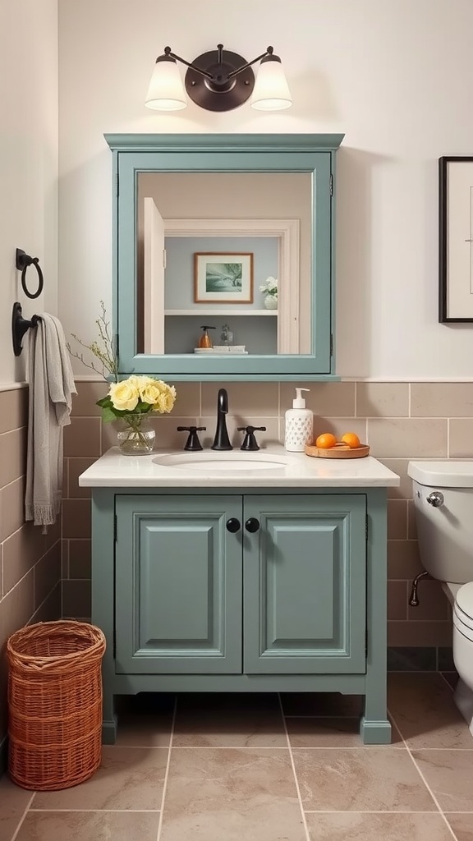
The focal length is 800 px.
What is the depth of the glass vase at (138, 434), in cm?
249.2
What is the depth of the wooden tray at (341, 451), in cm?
248.4
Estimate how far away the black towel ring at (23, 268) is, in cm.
219.7
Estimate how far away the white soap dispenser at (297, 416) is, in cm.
259.0
